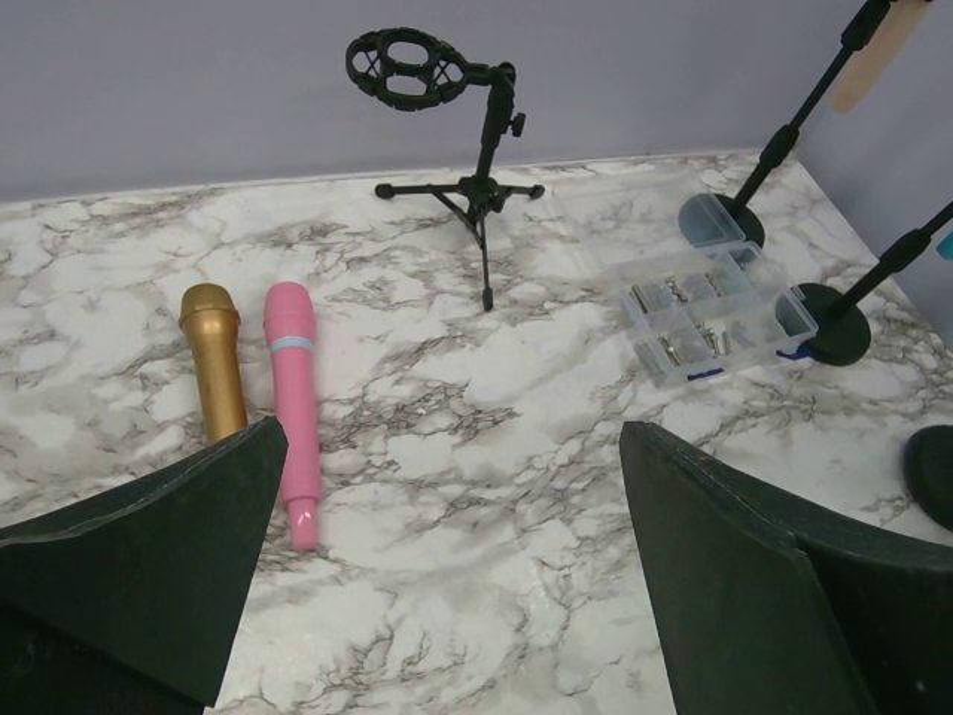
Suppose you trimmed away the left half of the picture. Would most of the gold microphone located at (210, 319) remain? No.
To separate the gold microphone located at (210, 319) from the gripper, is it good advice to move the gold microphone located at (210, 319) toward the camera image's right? No.
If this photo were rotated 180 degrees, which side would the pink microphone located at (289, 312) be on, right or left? Right.
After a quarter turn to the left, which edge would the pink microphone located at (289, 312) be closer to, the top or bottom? Bottom.
